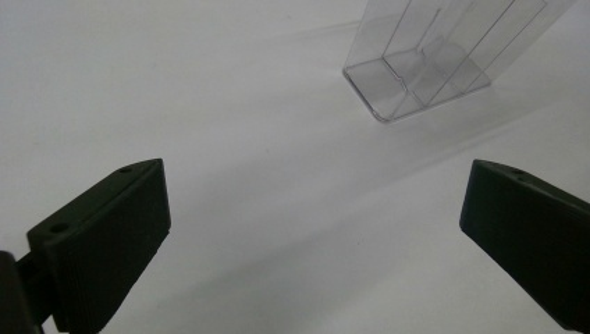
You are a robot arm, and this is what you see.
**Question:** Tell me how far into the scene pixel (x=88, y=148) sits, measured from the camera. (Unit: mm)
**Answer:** 178

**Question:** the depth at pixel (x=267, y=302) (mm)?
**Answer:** 153

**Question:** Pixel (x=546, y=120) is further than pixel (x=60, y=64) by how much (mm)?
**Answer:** 46

